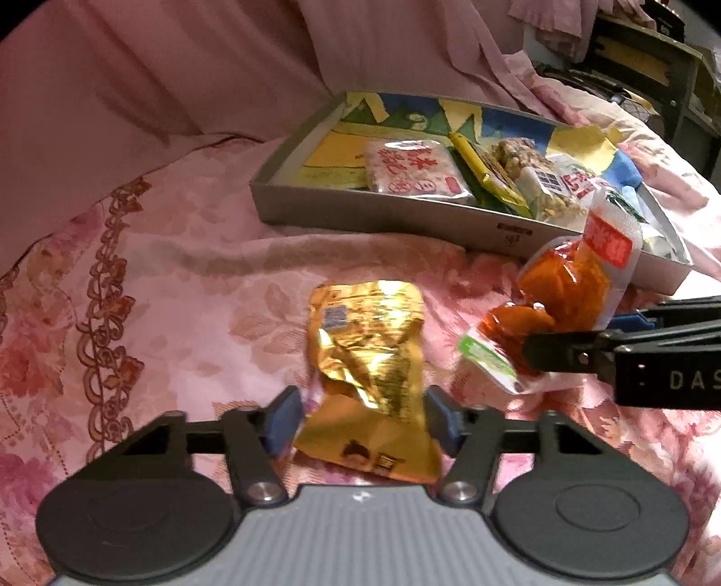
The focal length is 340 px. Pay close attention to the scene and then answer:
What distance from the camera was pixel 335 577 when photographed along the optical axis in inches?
1.54

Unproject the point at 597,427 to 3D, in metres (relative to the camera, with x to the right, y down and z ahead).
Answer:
(0.132, 0.064, 0.146)

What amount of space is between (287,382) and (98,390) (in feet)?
0.403

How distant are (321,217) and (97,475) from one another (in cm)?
20.6

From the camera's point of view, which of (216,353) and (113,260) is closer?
(216,353)

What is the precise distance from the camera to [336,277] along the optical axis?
0.680 feet

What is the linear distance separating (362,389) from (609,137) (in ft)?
1.413

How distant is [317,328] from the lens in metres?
0.167

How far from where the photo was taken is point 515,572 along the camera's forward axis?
0.120 feet

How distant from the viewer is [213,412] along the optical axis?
0.152 m

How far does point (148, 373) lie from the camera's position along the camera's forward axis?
16.1 centimetres

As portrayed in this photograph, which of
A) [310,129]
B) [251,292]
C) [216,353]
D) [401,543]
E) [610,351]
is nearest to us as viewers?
[401,543]

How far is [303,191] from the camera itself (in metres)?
0.213

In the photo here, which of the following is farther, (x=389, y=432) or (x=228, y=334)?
(x=228, y=334)

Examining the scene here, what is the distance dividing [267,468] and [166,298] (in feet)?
0.553

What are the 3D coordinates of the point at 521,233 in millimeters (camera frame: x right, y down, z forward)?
(102, -52, 194)

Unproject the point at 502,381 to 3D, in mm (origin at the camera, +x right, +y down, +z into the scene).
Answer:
(64, 31, 142)

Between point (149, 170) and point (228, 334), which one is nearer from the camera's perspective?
point (228, 334)

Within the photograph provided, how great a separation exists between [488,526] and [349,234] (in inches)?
7.42

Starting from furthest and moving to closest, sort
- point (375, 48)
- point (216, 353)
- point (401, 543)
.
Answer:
point (375, 48) > point (216, 353) > point (401, 543)

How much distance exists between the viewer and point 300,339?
0.591 feet

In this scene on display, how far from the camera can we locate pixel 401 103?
0.359 meters

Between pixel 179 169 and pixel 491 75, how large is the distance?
0.501 meters
